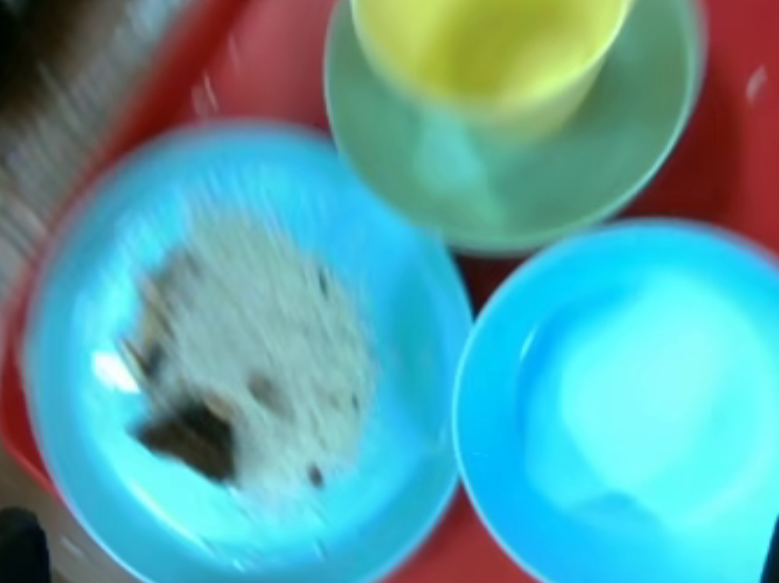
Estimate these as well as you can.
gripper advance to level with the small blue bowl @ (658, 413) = 15.3 centimeters
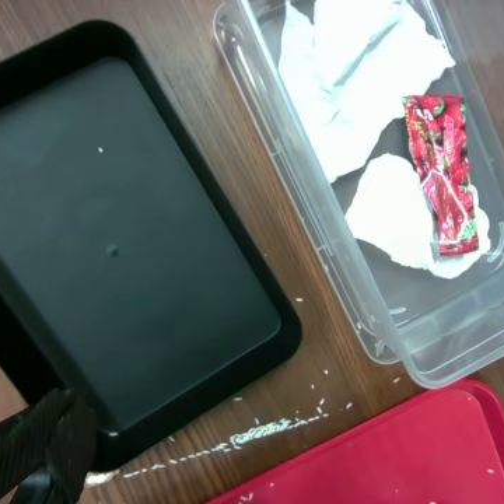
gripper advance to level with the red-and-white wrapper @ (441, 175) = 29.3 centimeters
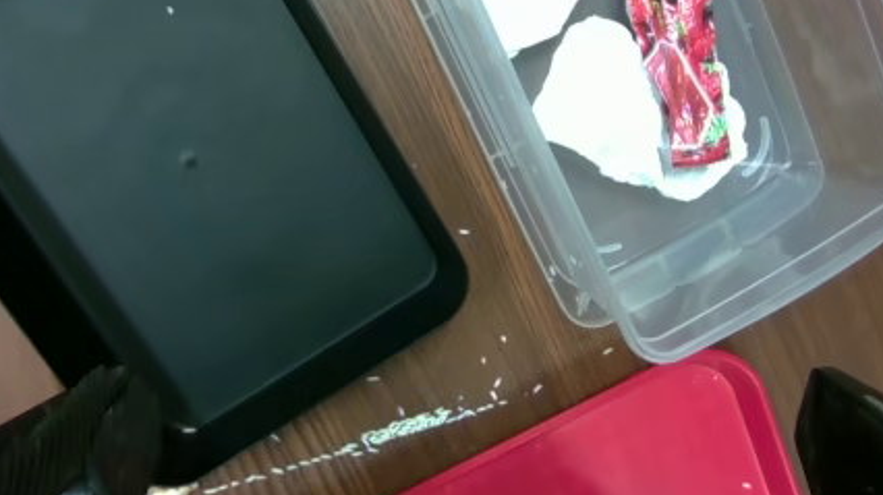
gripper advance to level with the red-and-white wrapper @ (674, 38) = 29.7 centimeters
